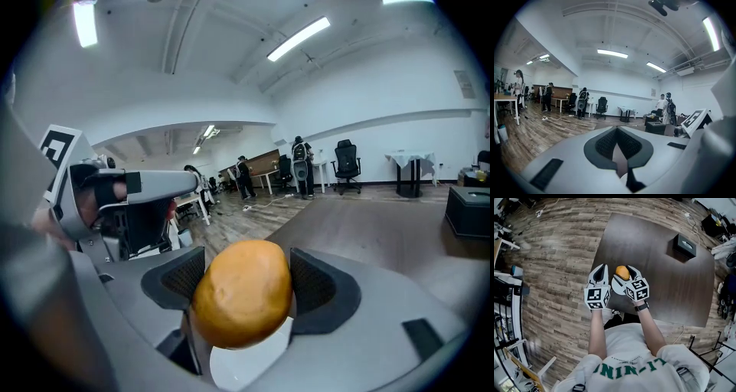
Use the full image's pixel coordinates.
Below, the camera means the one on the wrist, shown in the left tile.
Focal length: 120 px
1. If I'm looking through this camera, how far away is the spot at pixel (219, 111) in feet? Digits only.
7
2. Distance of the spot at pixel (210, 146) relative to the spot at pixel (257, 113) in feet? Digits only.
15
3. What's the depth to the spot at pixel (257, 113) in feet? Digits only.
9
4. Between the spot at pixel (313, 93) and the spot at pixel (195, 120), how far is it in feet? Digits only.
10
5. Which one is farther, camera-wise: the spot at pixel (280, 175) or the spot at pixel (313, 93)?
spot at pixel (280, 175)
6. Distance, the spot at pixel (268, 218) to the spot at pixel (219, 111) in feet? Digits only.
8
7. Check whether the spot at pixel (268, 218) lies at a greater depth than the spot at pixel (210, 146).
No
8. depth of the spot at pixel (195, 120)
Answer in feet. Digits only.
6
